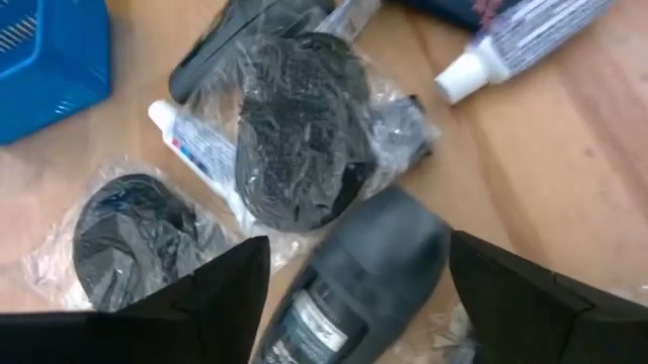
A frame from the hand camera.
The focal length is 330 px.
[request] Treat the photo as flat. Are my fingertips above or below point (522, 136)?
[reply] The fingertips appear below point (522, 136) in the photo.
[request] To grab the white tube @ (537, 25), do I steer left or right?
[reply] It's right for the white tube @ (537, 25).
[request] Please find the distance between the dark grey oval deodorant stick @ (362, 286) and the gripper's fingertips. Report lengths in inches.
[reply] Distance is 1 in.
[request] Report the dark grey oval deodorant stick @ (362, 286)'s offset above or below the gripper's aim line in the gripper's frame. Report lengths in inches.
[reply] It's 1 in down.
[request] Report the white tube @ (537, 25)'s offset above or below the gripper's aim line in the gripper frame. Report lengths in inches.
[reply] You'd move 3 in up.
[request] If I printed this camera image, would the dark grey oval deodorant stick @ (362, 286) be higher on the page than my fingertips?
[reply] No.
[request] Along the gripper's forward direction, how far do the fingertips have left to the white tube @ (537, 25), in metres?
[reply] Still 0.06 m.
